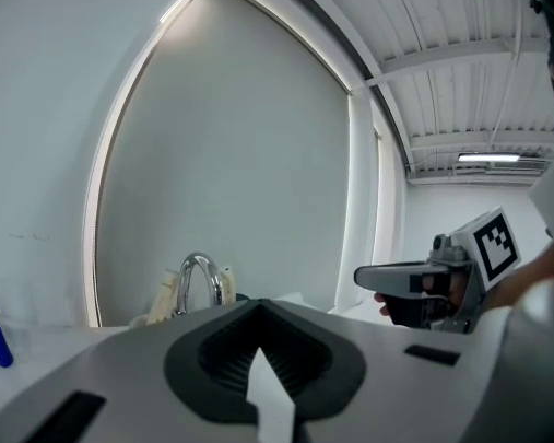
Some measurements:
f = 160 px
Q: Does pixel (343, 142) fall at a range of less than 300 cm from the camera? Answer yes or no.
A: yes
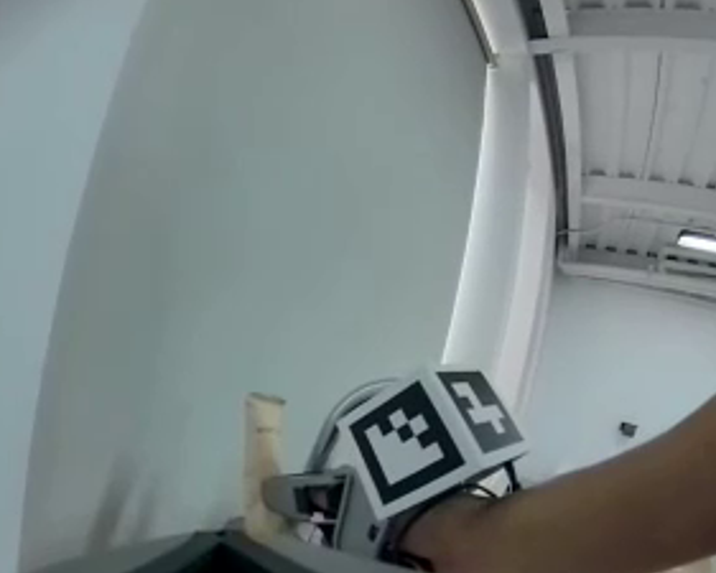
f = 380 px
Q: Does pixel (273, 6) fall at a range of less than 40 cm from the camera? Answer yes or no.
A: no
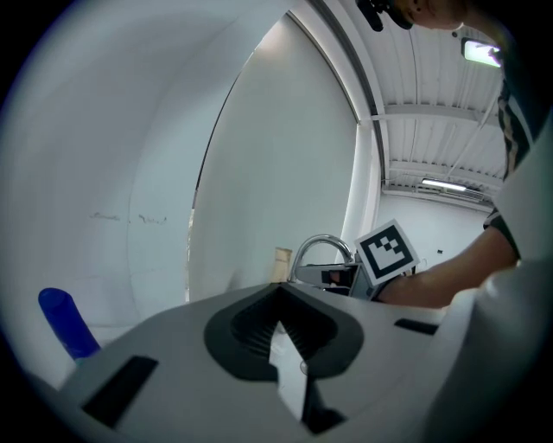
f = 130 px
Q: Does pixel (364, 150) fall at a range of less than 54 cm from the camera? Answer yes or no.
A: no
